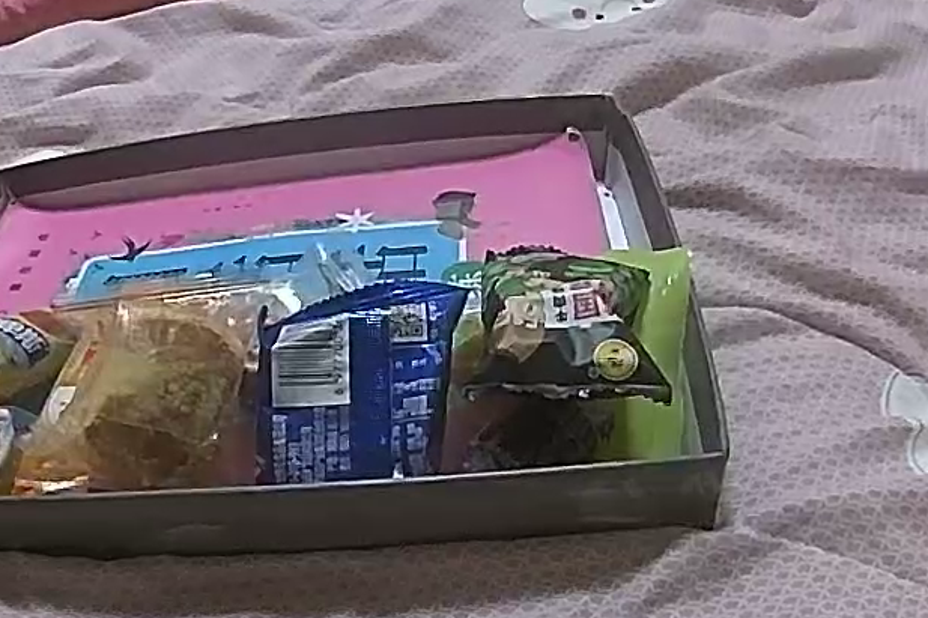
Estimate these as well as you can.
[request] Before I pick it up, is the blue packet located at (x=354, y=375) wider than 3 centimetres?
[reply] Yep
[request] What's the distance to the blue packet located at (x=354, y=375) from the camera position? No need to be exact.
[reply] 25 centimetres from the camera.
